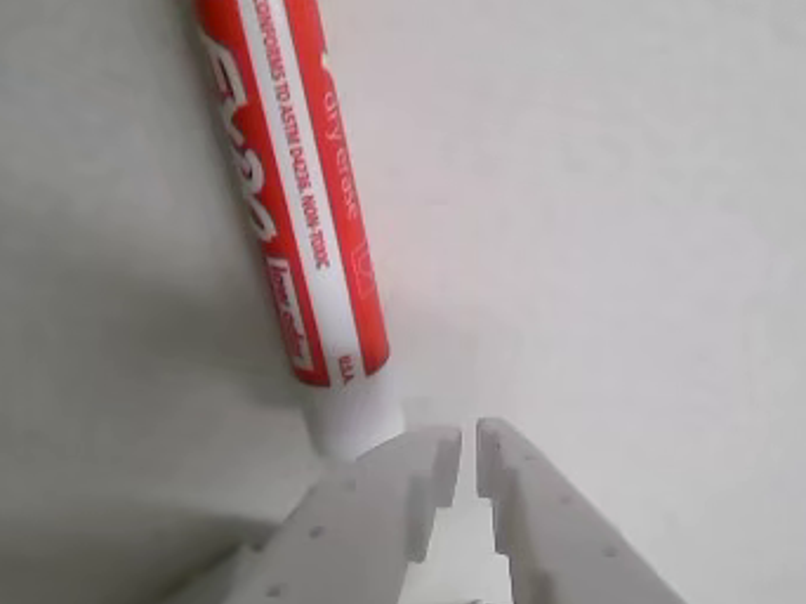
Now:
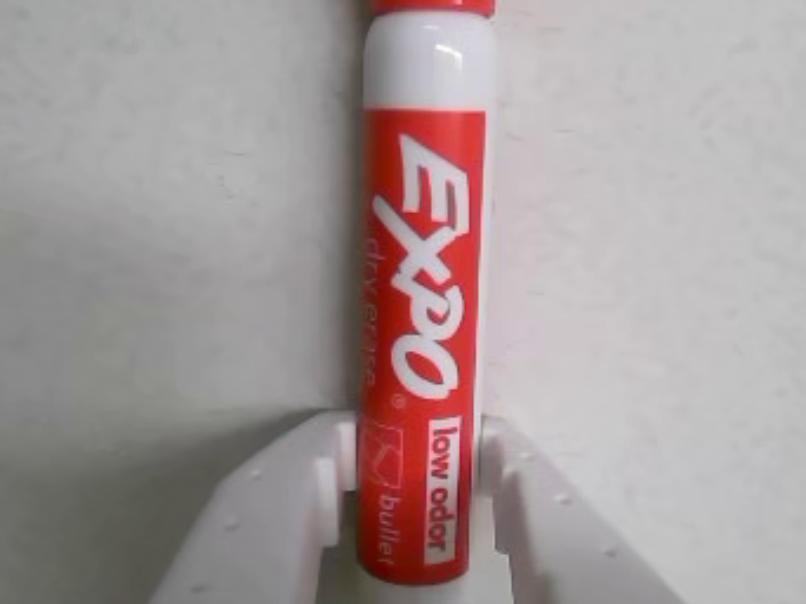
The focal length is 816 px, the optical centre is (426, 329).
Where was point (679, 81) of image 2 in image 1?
out of view
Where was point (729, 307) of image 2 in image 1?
[658, 14]
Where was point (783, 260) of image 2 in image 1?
out of view
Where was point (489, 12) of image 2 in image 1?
moved
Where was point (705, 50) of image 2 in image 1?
out of view
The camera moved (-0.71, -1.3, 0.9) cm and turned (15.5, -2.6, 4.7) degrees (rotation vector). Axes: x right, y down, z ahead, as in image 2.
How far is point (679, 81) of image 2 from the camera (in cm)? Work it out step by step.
Same point in image 1: out of view, so can't triangulate
Estimated depth ≈ 11.9 cm
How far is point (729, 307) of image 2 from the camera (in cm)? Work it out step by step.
Same point in image 1: (658, 14)
Lens distortion: small
With the camera's turn undone = (658, 14) rotated by (-15.5, 2.6, -4.7) degrees = (665, 228)
Shift in y = 228 - 307 = -79 px
Pixels from centre = 228 - 329 = -101 px
Depth = (focal length * move down - pixels from centre * move ahead) / shift = (816 * (-1.3) - (-101) * 0.9) / (-79) = (-1060.8 - (-90.9)) / (-79) = -969.9 / (-79) = 12.3 cm
